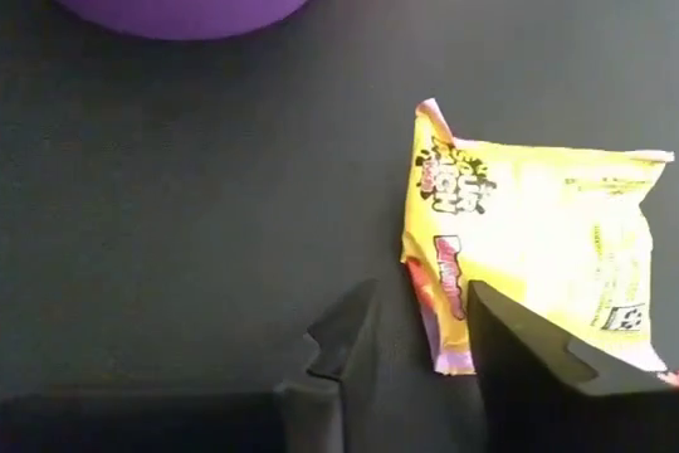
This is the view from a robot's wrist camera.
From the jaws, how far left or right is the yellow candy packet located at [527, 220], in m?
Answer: right by 0.025
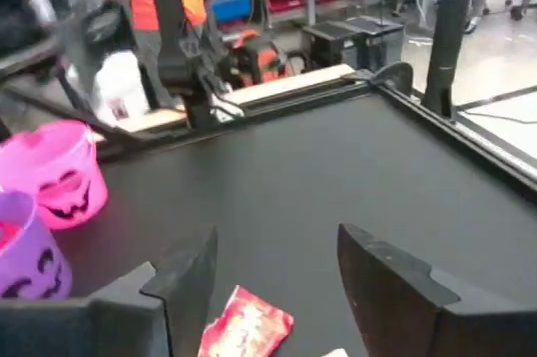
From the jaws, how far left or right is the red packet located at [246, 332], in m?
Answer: left by 0.016
